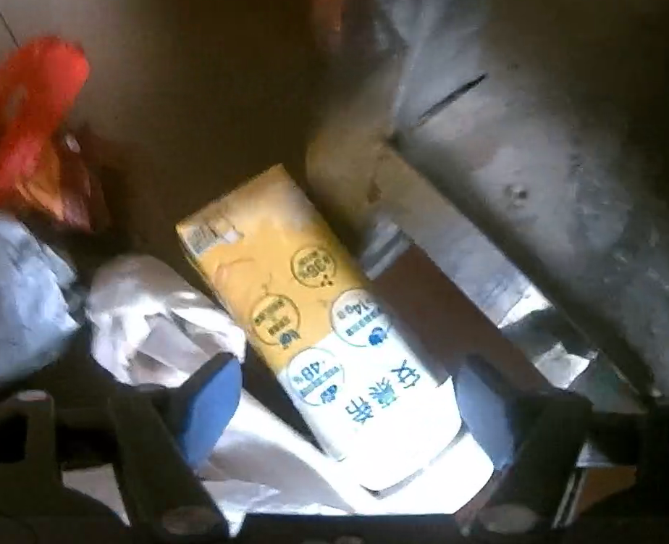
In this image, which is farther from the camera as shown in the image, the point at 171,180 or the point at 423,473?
the point at 171,180

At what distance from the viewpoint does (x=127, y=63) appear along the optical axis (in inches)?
9.54

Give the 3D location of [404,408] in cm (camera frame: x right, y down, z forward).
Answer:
(1.9, 3.8, 14.6)

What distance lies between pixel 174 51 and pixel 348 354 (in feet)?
0.613

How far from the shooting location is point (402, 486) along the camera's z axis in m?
0.150

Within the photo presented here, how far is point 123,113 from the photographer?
234 millimetres

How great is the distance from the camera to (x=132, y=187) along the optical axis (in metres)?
0.223

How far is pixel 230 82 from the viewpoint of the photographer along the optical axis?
24.3 centimetres

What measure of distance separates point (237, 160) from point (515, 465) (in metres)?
0.191

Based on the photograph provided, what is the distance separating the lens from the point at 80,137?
0.228 metres

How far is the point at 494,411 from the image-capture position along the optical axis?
101 millimetres

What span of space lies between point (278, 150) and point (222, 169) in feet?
0.087

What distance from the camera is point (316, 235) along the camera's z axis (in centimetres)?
15.2

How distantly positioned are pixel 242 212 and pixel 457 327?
10.4 centimetres

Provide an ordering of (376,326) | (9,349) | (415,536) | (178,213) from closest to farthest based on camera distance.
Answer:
(415,536)
(376,326)
(9,349)
(178,213)

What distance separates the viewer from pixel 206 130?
235 mm

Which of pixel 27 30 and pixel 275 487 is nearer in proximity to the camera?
pixel 275 487

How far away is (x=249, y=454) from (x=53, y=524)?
4.48 inches

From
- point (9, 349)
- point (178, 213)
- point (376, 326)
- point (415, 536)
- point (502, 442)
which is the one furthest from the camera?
point (178, 213)

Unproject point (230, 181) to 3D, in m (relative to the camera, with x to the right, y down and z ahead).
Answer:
(-0.045, -0.039, 0.228)

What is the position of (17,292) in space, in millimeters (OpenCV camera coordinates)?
(-121, 10, 179)

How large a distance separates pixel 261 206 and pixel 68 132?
5.31 inches
